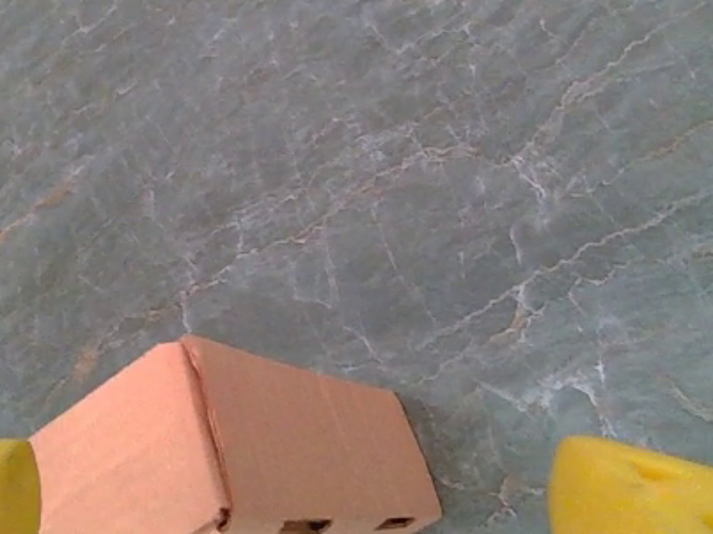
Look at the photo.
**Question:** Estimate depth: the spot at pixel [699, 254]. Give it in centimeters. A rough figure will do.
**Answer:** 20 centimeters

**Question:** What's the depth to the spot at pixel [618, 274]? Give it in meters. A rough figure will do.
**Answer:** 0.21 meters

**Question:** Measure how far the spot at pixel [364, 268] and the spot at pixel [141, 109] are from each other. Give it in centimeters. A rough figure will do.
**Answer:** 16 centimeters

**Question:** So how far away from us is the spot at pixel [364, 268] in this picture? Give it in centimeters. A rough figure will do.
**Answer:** 25 centimeters

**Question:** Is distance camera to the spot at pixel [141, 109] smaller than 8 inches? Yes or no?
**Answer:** No

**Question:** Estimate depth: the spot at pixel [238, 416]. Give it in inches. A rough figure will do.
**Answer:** 6 inches

